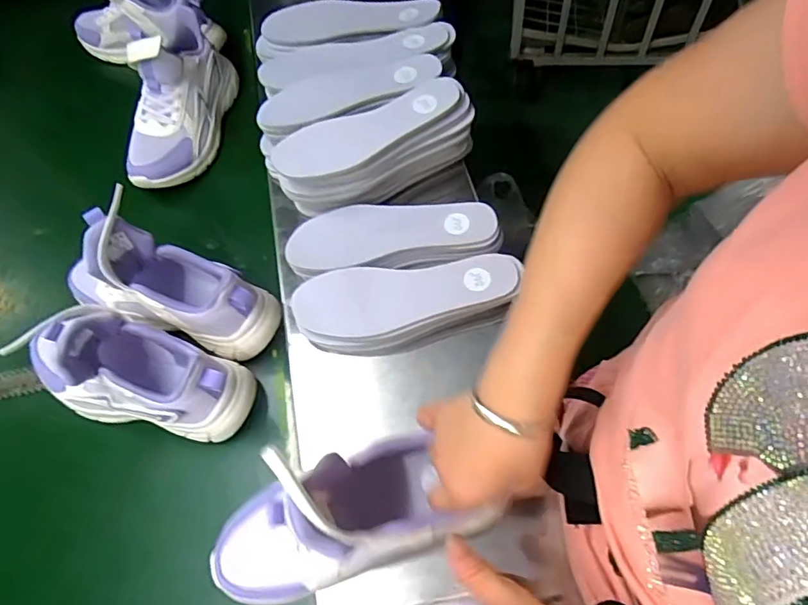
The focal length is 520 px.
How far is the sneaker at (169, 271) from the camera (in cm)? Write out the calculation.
Edges: (83, 214), (266, 348)
True span across the view ≈ 22.5 cm
Span in the image = √((266 − 83)² + (348 − 214)²) = 227 px
Distance = focal length × true span / span in the image = 520 × 22.5 / 227 = 51.5 cm
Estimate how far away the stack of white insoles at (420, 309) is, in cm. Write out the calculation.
Edges: (289, 306), (520, 283)
True span across the view ≈ 23.5 cm
Span in the image = √((520 − 289)² + (306 − 283)²) = 232 px
Distance = focal length × true span / span in the image = 520 × 23.5 / 232 = 52.7 cm
